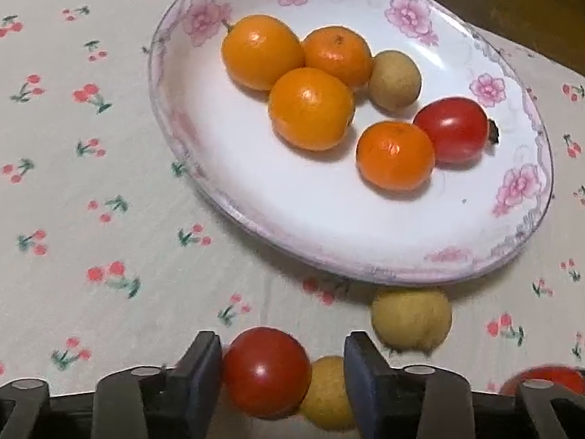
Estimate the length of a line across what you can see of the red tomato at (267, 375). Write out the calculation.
Actual size ≈ 2.5 cm
Edges: (267, 327), (267, 418)
Size in the image = 418 - 327 = 91 px
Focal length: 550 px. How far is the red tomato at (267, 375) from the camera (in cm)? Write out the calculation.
Distance from the camera = focal length * actual size / size in the image = 550 * 2.5 / 91 = 15.1 cm
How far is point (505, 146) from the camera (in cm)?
25.0
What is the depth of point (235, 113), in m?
0.231
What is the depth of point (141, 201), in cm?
20.8
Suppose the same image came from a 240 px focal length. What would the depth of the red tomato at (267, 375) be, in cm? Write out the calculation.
Distance from the camera = focal length * actual size / size in the image = 240 * 2.5 / 91 = 6.6 cm
